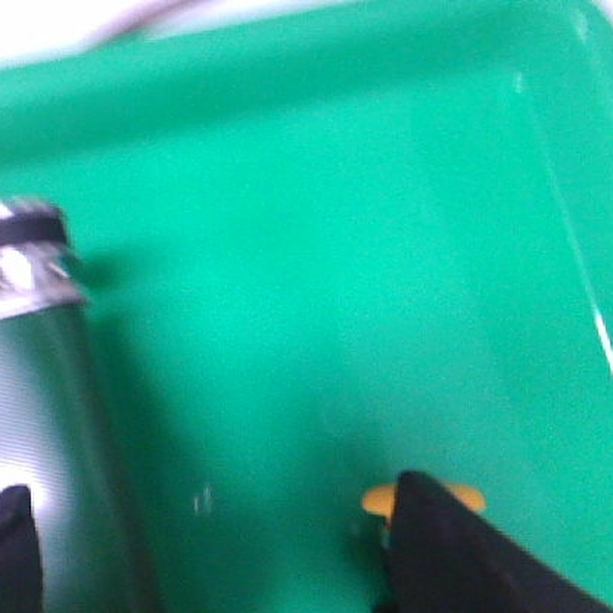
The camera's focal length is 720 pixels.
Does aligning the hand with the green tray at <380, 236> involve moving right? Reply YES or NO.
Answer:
YES
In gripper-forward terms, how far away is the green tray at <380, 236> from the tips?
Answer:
~6.8 inches
